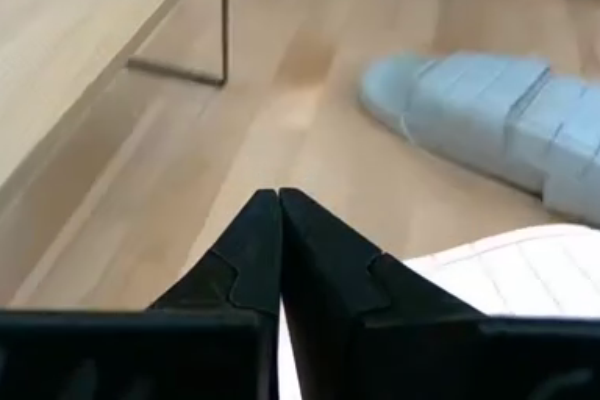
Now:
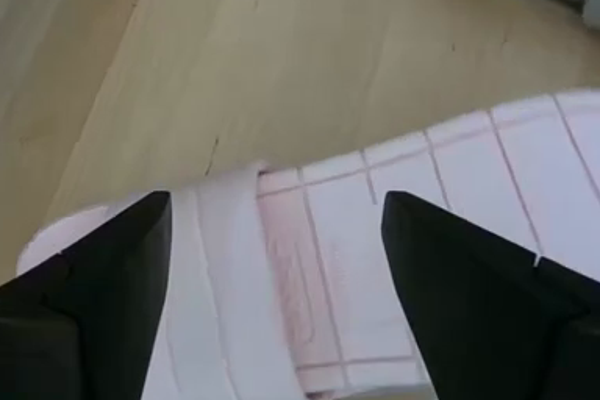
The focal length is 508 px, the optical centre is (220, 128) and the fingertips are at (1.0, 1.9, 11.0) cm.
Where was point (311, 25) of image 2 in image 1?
[359, 196]
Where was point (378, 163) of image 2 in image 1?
[445, 262]
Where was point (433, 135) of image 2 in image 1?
[477, 246]
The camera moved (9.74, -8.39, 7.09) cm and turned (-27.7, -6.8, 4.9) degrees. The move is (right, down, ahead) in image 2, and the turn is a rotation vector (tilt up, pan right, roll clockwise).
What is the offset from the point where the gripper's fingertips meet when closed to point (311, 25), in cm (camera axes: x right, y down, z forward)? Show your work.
In image 1: (359, 196)
Lens distortion: small
With the camera's turn undone = (359, 196) rotated by (27.7, 6.8, -4.9) degrees = (433, -77)
Parallax in x = 433 - 311 = 122 px
Pixels from centre = 433 - 220 = 213 px
Depth = (focal length * move right - pixels from centre * move ahead) / parallax = (508 * 9.74 - 213 * 7.09) / 122 = (4947.92 - 1510.17) / 122 = 3437.75 / 122 = 28.2 cm
Right of the camera = (x - centre x) * depth / focal length = (311 - 220) * 28.2 / 508 = 5.1 cm
Down from the camera = (y - centre y) * depth / focal length = (25 - 128) * 28.2 / 508 = -5.7 cm
From the fingertips = (right, down, depth) - fingertips = (5.1, -5.7, 28.2) - (1.0, 1.9, 11.0) = (4.1, -7.6, 17.2) cm
Would the fingertips close on that exact spot? no
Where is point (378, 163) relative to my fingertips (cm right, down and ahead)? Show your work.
In image 1: (445, 262)
Lens distortion: small
With the camera's turn undone = (445, 262) rotated by (27.7, 6.8, -4.9) degrees = (523, -12)
Parallax in y = -12 - 163 = -175 px
Pixels from centre = -12 - 128 = -140 px
Depth = (focal length * move down - pixels from centre * move ahead) / parallax = (508 * (-8.39) - (-140) * 7.09) / (-175) = (-4262.12 - (-992.6)) / (-175) = -3269.52 / (-175) = 18.7 cm
Right of the camera = (x - centre x) * depth / focal length = (378 - 220) * 18.7 / 508 = 5.8 cm
Down from the camera = (y - centre y) * depth / focal length = (163 - 128) * 18.7 / 508 = 1.3 cm
From the fingertips = (right, down, depth) - fingertips = (5.8, 1.3, 18.7) - (1.0, 1.9, 11.0) = (4.8, -0.6, 7.7) cm
Would the fingertips close on that exact spot? no
